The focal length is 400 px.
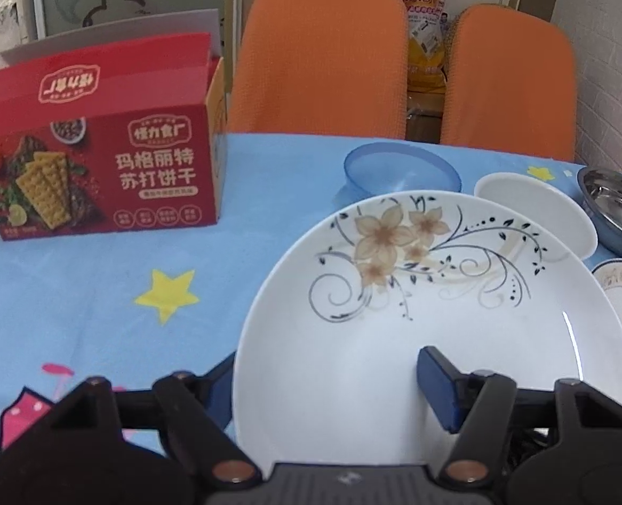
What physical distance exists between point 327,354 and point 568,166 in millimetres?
464

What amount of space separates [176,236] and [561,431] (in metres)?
0.298

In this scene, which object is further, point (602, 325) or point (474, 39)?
point (474, 39)

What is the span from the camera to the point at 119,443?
2.58 inches

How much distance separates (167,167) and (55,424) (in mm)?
235

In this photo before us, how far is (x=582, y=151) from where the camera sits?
0.942m

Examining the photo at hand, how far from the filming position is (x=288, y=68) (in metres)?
0.758

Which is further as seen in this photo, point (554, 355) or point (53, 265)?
point (53, 265)

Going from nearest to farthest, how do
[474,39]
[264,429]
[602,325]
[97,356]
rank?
[264,429]
[602,325]
[97,356]
[474,39]

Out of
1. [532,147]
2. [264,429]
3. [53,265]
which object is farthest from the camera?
[532,147]

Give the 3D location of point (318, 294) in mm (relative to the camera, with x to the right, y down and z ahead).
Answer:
(3, 17, 161)

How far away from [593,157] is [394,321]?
1.083 metres

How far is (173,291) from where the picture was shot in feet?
0.886

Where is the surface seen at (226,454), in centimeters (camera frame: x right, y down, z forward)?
(-1.7, 3.8, 6.7)

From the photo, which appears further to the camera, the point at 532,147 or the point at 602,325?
the point at 532,147

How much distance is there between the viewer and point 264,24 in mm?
718

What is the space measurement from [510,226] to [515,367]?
0.067 m

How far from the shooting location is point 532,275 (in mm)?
168

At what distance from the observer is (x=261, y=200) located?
34.9 centimetres

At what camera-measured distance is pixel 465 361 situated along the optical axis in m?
0.156

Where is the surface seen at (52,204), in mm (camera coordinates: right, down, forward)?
(-218, -41, 281)

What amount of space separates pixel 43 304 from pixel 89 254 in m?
0.059

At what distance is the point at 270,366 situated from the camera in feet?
0.449
